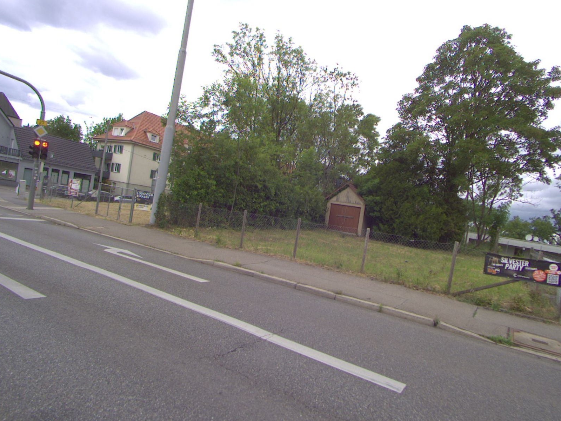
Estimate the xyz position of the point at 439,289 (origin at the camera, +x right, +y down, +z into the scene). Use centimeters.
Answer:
(406, 193, 862)

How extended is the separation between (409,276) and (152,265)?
7.18m

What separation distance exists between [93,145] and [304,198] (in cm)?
5543

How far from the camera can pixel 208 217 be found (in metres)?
16.6

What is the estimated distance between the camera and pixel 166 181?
14.8 m

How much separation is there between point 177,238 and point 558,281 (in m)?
11.5

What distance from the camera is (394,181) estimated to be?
80.0 ft

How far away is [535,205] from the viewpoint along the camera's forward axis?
33.8 meters

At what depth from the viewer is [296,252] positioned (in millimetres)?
10884

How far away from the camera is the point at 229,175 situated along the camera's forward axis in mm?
16907

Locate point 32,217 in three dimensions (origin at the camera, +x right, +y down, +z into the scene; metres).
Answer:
(-10.34, 0.28, 14.88)

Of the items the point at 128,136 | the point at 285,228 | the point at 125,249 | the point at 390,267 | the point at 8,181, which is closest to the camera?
the point at 125,249

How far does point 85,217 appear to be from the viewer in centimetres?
1658

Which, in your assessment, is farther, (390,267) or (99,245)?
(390,267)

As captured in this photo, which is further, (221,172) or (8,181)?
(8,181)

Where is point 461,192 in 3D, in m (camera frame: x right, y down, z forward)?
(12.95, -1.25, 24.28)

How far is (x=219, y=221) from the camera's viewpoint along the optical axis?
678 inches

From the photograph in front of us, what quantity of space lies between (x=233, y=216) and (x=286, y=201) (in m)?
4.13

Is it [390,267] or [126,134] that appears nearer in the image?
[390,267]

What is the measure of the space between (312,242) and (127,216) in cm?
1069

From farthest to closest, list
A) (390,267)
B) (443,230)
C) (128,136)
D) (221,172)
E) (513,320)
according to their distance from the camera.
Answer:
(128,136) → (443,230) → (221,172) → (390,267) → (513,320)

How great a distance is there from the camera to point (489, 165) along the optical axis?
24818 millimetres

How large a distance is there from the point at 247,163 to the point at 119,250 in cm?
926
